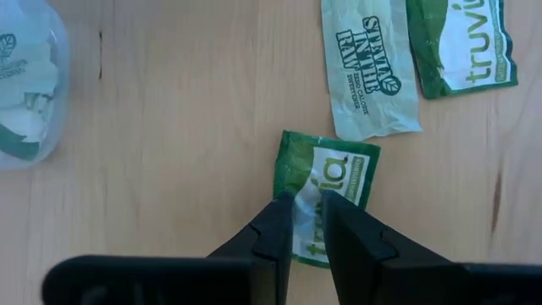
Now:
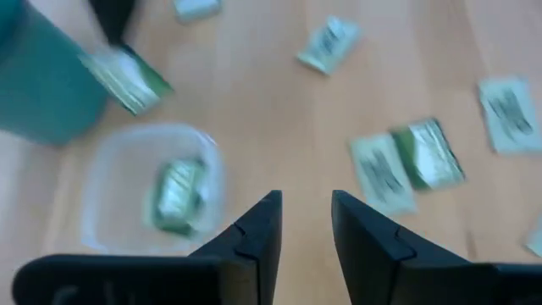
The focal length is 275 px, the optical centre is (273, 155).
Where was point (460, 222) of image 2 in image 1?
[488, 156]
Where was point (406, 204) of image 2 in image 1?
[405, 120]
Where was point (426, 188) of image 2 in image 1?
[443, 93]
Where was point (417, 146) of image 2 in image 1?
[443, 14]
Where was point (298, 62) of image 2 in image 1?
out of view
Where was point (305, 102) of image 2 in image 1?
out of view
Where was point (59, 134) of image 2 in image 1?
out of view
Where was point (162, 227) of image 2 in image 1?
out of view
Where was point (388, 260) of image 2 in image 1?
on the gripper
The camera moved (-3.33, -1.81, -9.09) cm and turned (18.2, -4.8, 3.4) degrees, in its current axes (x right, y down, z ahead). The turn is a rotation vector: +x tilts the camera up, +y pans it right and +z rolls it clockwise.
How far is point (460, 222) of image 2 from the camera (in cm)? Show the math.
Same point in image 1: (488, 156)
Lens distortion: small
Corrected for the turn = (488, 156) rotated by (-18.2, 4.8, -3.4) degrees = (542, 235)
Parallax in x = 542 - 460 = 82 px
Pixels from centre = 542 - 273 = 269 px
Depth = (focal length * move right - pixels from centre * move ahead) / parallax = (275 * (-3.33) - 269 * (-9.09)) / 82 = (-915.75 - (-2445.21)) / 82 = 1529.46 / 82 = 18.7 cm
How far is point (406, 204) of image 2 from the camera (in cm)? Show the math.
Same point in image 1: (405, 120)
Lens distortion: small
Corrected for the turn = (405, 120) rotated by (-18.2, 4.8, -3.4) degrees = (436, 200)
Parallax in x = 436 - 406 = 30 px
Pixels from centre = 436 - 273 = 163 px
Depth = (focal length * move right - pixels from centre * move ahead) / parallax = (275 * (-3.33) - 163 * (-9.09)) / 30 = (-915.75 - (-1481.67)) / 30 = 565.92 / 30 = 18.9 cm
